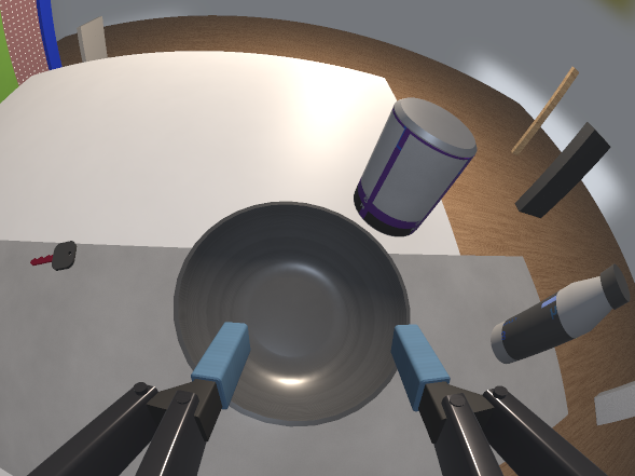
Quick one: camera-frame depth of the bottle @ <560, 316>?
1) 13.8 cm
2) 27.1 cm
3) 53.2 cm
1

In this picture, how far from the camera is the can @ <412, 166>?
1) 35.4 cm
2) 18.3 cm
2

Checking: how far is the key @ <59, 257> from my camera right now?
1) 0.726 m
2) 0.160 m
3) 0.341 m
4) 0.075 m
2

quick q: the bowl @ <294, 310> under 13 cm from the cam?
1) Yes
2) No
2

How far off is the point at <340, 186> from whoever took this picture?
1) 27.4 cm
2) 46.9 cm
1

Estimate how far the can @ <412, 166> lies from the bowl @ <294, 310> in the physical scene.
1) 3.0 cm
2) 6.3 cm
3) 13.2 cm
3

